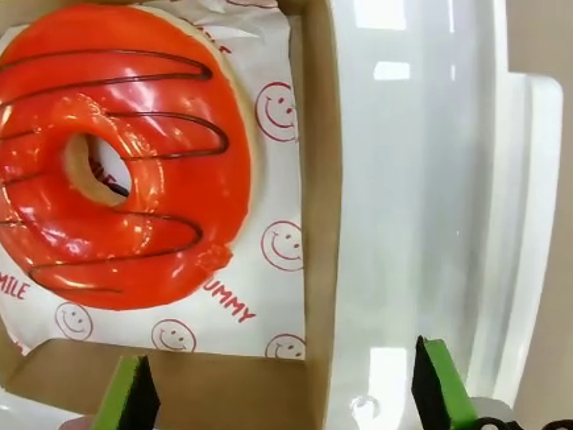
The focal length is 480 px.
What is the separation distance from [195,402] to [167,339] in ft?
0.09

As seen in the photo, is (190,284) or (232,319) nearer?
(190,284)

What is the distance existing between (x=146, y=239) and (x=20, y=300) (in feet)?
0.28

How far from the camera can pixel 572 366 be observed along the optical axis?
0.544 ft

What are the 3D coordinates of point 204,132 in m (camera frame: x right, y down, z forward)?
(-0.020, -0.020, 0.115)

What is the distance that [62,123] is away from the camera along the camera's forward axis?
114mm

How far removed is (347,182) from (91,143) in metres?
0.08

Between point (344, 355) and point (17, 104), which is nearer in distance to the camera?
point (17, 104)

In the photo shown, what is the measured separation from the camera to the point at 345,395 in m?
0.17

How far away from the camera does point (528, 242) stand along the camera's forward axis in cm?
12.4

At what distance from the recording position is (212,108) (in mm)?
114

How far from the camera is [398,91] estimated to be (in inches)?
5.28

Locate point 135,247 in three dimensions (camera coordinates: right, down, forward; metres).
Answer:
(-0.041, 0.009, 0.124)

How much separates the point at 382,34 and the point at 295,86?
30mm

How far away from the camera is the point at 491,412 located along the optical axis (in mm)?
103

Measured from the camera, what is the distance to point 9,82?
0.371 ft

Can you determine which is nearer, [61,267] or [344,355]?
[61,267]
